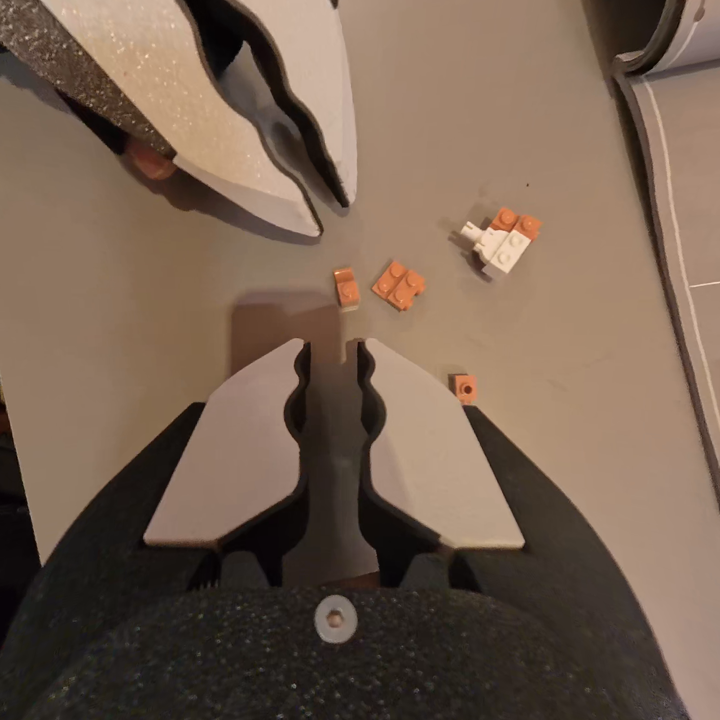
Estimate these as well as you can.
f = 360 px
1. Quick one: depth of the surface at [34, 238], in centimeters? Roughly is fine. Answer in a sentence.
Looking through the camera, the surface at [34, 238] is about 16cm away.
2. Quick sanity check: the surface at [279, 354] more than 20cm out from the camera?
nope
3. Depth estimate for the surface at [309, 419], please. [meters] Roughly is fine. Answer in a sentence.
From where the picture was taken, the surface at [309, 419] is about 0.15m away.
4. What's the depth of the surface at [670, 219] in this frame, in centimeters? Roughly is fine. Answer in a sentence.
The range from the camera to the surface at [670, 219] is 16cm.
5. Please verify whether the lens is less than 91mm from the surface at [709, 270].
nope
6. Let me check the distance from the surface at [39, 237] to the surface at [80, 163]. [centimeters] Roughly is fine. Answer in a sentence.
The Euclidean distance from the surface at [39, 237] to the surface at [80, 163] measures 4cm.
